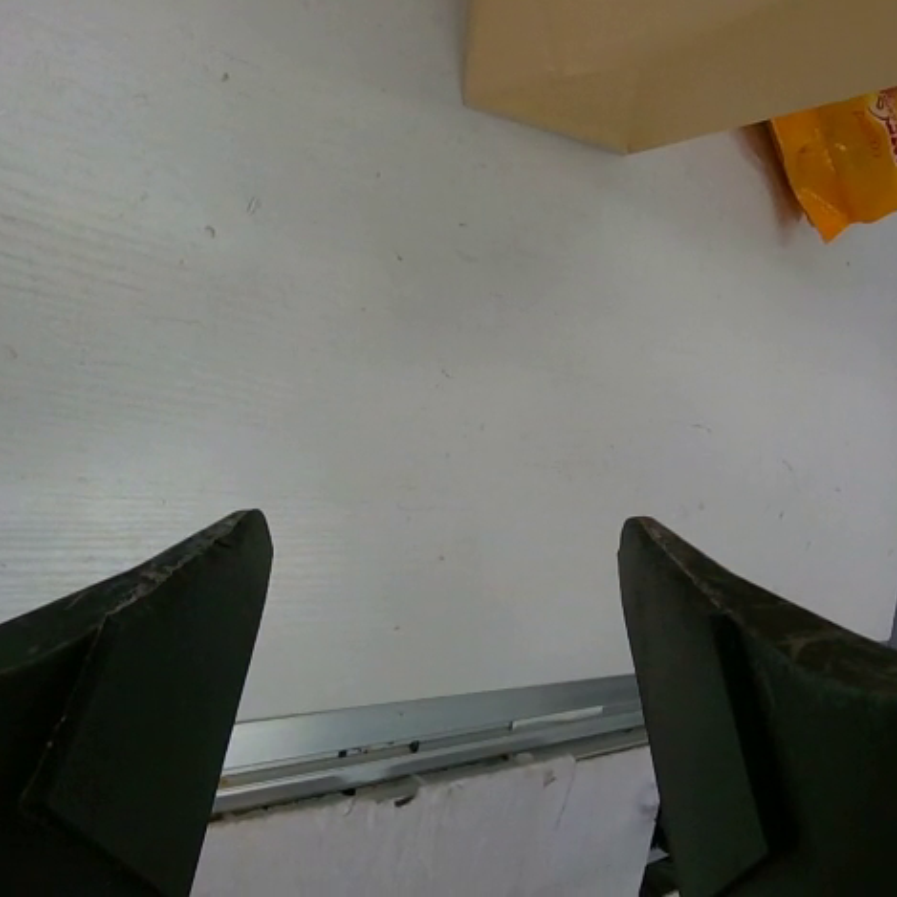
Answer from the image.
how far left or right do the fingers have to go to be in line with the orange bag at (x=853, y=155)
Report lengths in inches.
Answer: right by 9.4 in
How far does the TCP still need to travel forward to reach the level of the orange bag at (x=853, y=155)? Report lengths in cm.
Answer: approximately 34.3 cm
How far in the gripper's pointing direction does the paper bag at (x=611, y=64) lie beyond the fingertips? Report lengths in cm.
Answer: approximately 20.9 cm
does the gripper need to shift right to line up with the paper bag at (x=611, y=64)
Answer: yes
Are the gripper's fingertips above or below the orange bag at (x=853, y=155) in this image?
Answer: below
